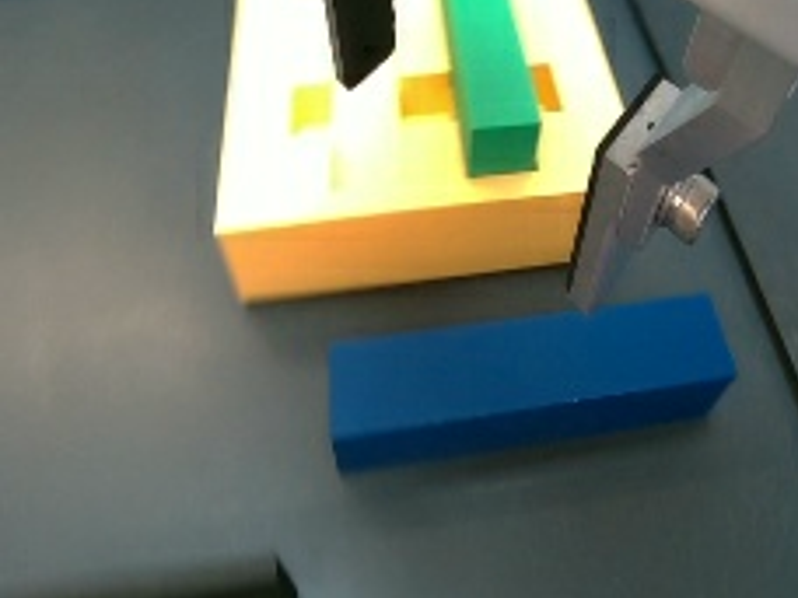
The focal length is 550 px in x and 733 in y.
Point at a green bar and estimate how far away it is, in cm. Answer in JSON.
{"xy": [495, 96], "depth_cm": 28.5}
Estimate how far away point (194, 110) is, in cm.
38.6
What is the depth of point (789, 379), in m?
0.308
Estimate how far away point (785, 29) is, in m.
0.064
